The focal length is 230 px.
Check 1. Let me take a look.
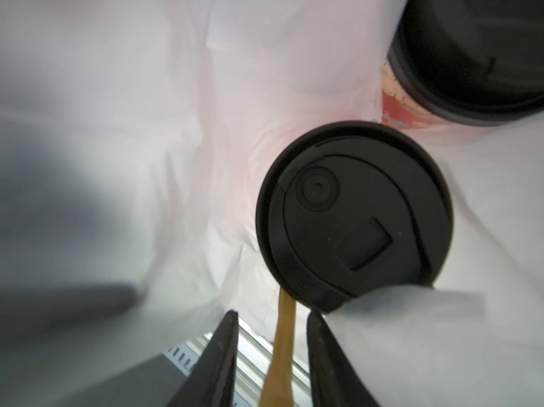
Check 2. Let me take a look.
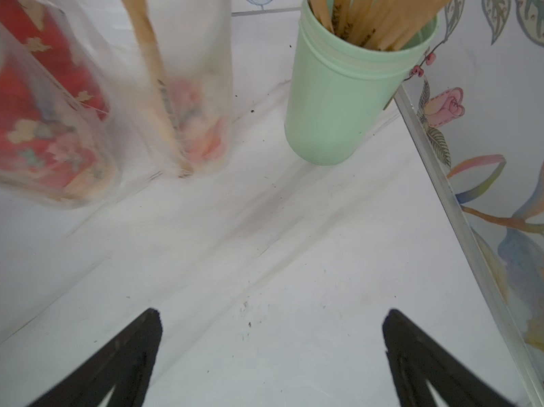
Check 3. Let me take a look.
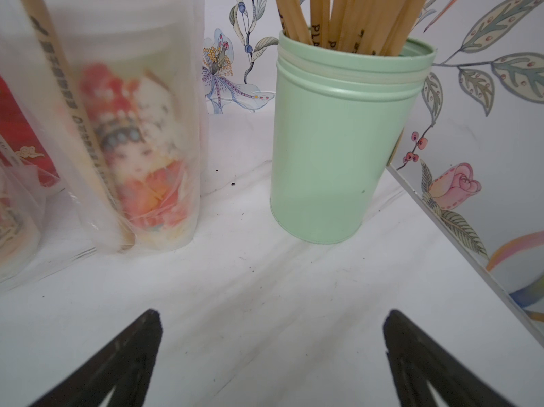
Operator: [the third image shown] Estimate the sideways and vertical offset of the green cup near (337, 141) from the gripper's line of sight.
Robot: I'd say 4.6 cm right and 4.7 cm up.
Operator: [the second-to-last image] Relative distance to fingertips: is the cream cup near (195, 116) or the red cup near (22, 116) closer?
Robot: The cream cup is nearer.
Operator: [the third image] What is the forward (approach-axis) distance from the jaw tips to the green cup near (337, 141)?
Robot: Approx. 10.2 cm.
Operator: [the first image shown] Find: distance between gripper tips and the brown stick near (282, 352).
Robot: It's 1.2 cm.
